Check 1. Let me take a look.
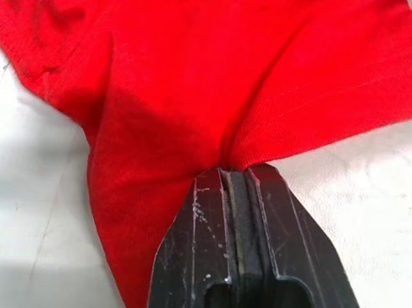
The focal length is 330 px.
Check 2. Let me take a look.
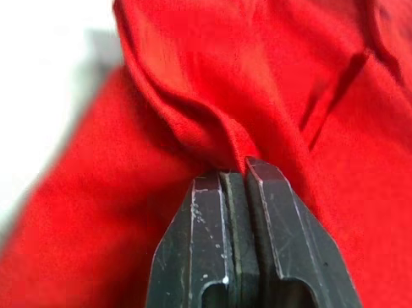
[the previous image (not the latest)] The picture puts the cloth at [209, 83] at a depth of 104mm.
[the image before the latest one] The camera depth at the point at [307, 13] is 114mm.
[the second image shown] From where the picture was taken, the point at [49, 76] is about 111mm away.
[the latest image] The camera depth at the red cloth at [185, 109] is 99mm.
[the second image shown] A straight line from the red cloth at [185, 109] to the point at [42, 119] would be 44mm long.
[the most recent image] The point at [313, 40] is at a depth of 163mm.
